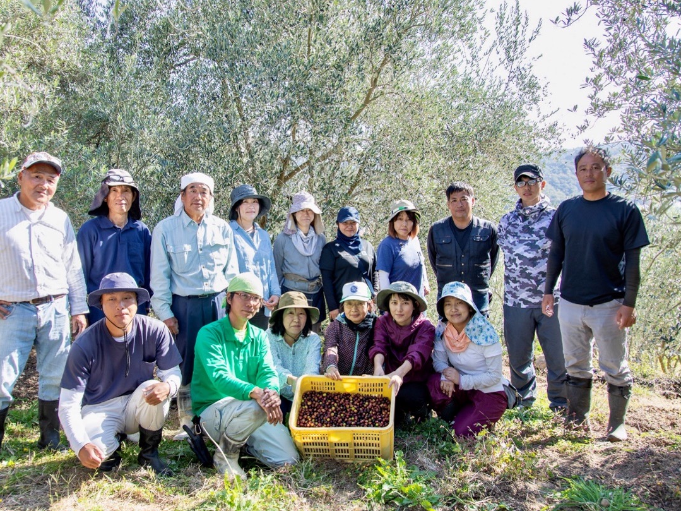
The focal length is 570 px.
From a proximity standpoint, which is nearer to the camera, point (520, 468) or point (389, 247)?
point (520, 468)

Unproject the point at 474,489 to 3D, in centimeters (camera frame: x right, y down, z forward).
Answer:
(87, 152, 373)

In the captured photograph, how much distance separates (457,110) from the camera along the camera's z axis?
7.49 metres

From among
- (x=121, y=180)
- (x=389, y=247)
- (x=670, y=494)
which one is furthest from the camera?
(x=389, y=247)

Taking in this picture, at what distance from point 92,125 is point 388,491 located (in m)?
5.42

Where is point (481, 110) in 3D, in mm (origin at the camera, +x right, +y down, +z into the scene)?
(1825, -1882, 7583)

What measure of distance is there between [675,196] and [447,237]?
2.62 meters

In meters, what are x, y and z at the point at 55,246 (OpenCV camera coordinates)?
(-2.24, -0.07, 4.38)

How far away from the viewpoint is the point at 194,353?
4673 mm

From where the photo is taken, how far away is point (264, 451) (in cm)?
424

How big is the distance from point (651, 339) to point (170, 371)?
4.59 meters

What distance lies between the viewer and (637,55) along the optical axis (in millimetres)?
4467

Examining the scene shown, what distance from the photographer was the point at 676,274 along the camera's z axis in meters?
5.81

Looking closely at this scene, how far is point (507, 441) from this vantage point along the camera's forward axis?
430 cm

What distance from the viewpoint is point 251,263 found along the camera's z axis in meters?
5.37

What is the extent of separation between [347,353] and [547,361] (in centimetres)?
191

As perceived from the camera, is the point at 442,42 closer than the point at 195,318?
No

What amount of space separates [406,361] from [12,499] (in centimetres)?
298

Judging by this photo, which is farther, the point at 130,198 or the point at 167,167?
the point at 167,167

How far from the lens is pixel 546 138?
7894mm

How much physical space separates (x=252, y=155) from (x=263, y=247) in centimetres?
151

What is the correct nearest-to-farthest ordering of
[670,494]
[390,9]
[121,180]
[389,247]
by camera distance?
[670,494], [121,180], [389,247], [390,9]

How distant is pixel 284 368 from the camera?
4.90 meters
